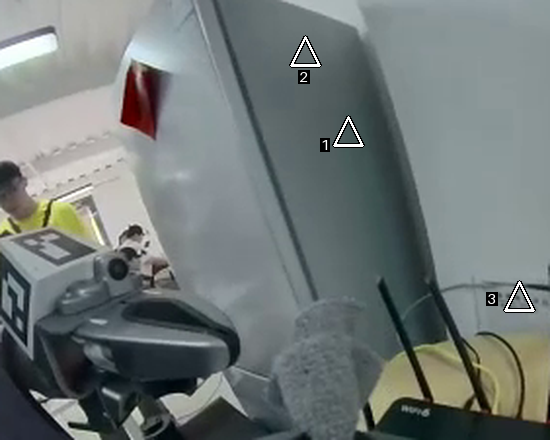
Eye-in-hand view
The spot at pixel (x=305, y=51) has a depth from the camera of 25 inches.
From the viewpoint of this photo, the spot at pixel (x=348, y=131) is 27 inches away.
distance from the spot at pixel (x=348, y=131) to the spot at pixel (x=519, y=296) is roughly 20 inches
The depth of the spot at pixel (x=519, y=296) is 16 inches.
